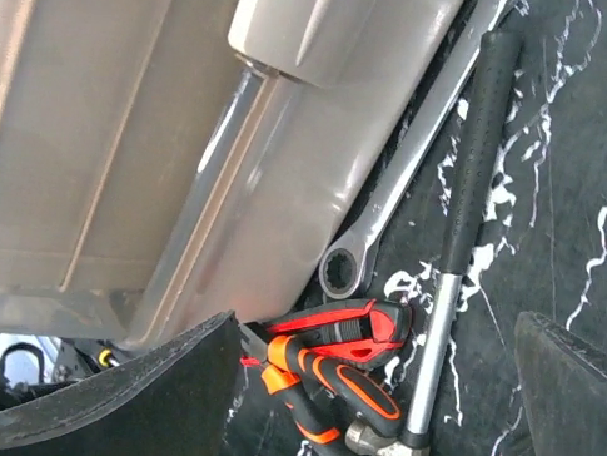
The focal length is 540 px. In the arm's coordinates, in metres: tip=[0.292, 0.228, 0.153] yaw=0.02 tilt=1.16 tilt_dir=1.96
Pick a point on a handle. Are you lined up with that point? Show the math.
Handle: pixel (501, 43)
Where the gripper would land if it went straight down: (563, 325)
Gap right in the picture ≈ -0.019 m
Gap up in the picture ≈ 0.145 m
Picture right, in the arm's axes = (cos(yaw), sin(yaw)) = (cos(0.02), sin(0.02)) = (1.000, 0.020)
Picture up, in the arm's axes = (-sin(yaw), cos(yaw)) = (-0.020, 1.000)
Move = gap right × picture right + gap up × picture up = -0.019 × (1.000, 0.020) + 0.145 × (-0.020, 1.000) = (-0.022, 0.145) m
Goal = tip + move = (0.292, 0.228) + (-0.022, 0.145) = (0.270, 0.373) m
Length of the move = √((-0.022)² + 0.145²) = 0.147 m
Lined up (within 0.02 m)? 0.147 ≥ 0.02, so no
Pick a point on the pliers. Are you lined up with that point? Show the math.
Pliers: pixel (287, 360)
Where the gripper would land if it went straight down: (563, 325)
Gap right in the picture ≈ -0.157 m
Gap up in the picture ≈ -0.018 m
Picture right, in the arm's axes = (cos(yaw), sin(yaw)) = (cos(0.02), sin(0.02)) = (1.000, 0.020)
Picture up, in the arm's axes = (-sin(yaw), cos(yaw)) = (-0.020, 1.000)
Move = gap right × picture right + gap up × picture up = -0.157 × (1.000, 0.020) + (-0.018) × (-0.020, 1.000) = (-0.157, -0.021) m
Goal = tip + move = (0.292, 0.228) + (-0.157, -0.021) = (0.135, 0.207) m
Length of the move = √((-0.157)² + (-0.021)²) = 0.158 m
Lined up (within 0.02 m)? 0.158 ≥ 0.02, so no
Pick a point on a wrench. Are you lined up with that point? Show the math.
Wrench: pixel (347, 266)
Where the gripper would land if it went straight down: (563, 325)
Gap right in the picture ≈ -0.135 m
Gap up in the picture ≈ 0.040 m
Picture right, in the arm's axes = (cos(yaw), sin(yaw)) = (cos(0.02), sin(0.02)) = (1.000, 0.020)
Picture up, in the arm's axes = (-sin(yaw), cos(yaw)) = (-0.020, 1.000)
Move = gap right × picture right + gap up × picture up = -0.135 × (1.000, 0.020) + 0.040 × (-0.020, 1.000) = (-0.136, 0.037) m
Goal = tip + move = (0.292, 0.228) + (-0.136, 0.037) = (0.156, 0.265) m
Length of the move = √((-0.136)² + 0.037²) = 0.141 m
Lined up (within 0.02 m)? 0.141 ≥ 0.02, so no
